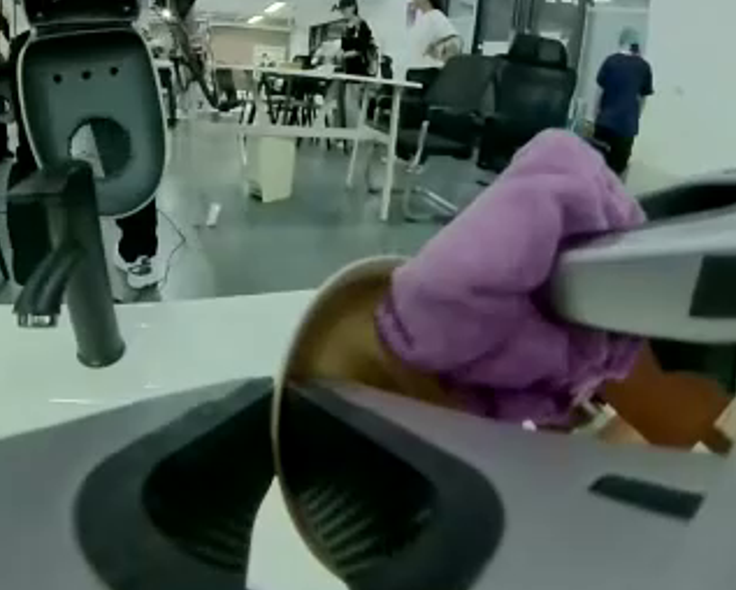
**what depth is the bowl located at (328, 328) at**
13 centimeters

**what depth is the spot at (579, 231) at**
11 centimeters

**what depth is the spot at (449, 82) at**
179 centimeters

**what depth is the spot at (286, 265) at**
135 centimeters

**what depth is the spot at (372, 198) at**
210 centimeters

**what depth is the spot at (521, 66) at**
164 centimeters

